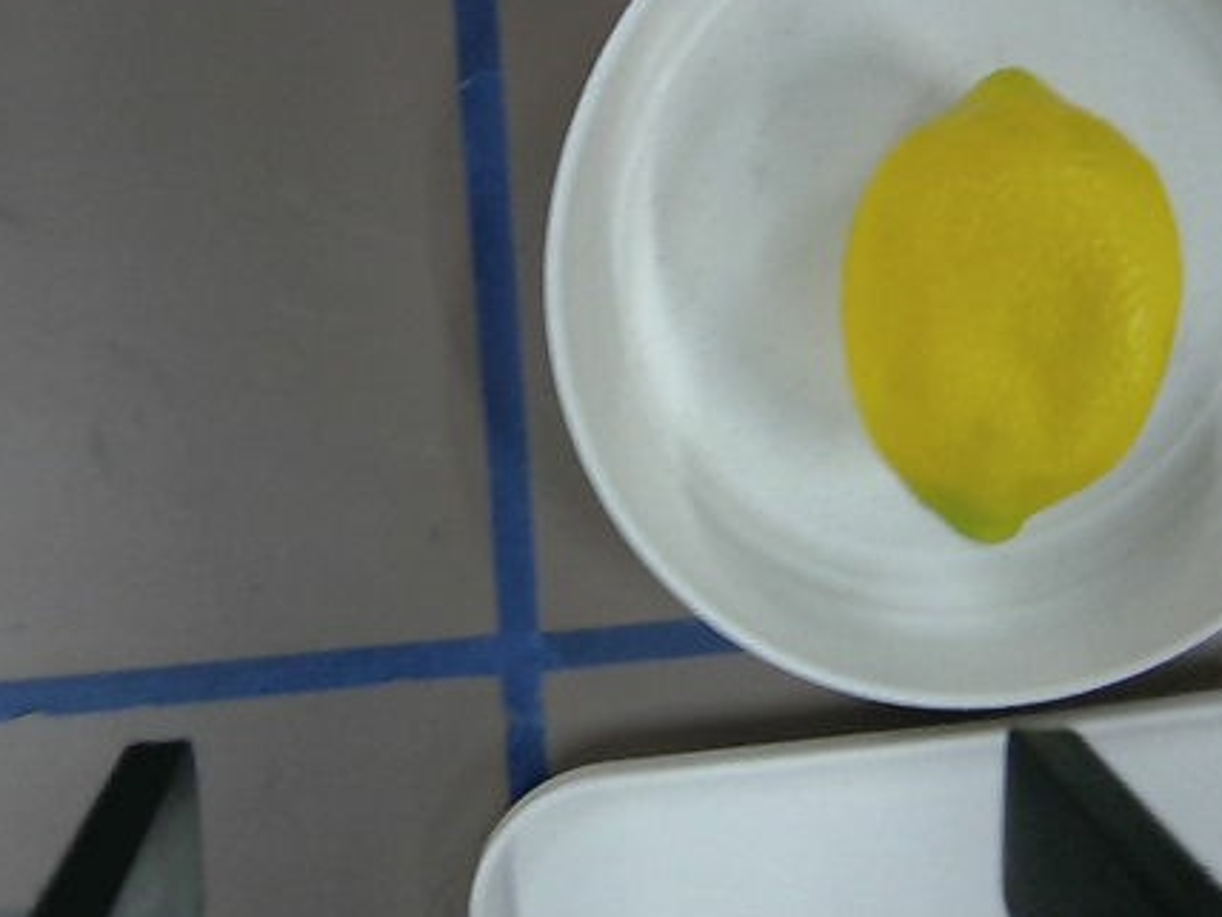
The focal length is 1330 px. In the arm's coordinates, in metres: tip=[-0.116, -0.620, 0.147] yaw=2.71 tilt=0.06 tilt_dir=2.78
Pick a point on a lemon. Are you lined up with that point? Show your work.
Lemon: at (1012, 264)
Going straight down, the gripper lands at: (509, 467)
Error right in the picture ≈ 0.092 m
Error up in the picture ≈ 0.050 m
Picture right, in the arm's axes = (cos(yaw), sin(yaw)) = (cos(2.71), sin(2.71)) = (-0.908, 0.418)
Picture up, in the arm's axes = (-sin(yaw), cos(yaw)) = (-0.418, -0.908)
Move = error right × picture right + error up × picture up = 0.092 × (-0.908, 0.418) + 0.050 × (-0.418, -0.908) = (-0.104, -0.007) m
Goal = tip + move = (-0.116, -0.620) + (-0.104, -0.007) = (-0.220, -0.627) m
Distance to move = √((-0.104)² + (-0.007)²) = 0.104 m
Lined up (within 0.02 m)? 0.104 ≥ 0.02, so no
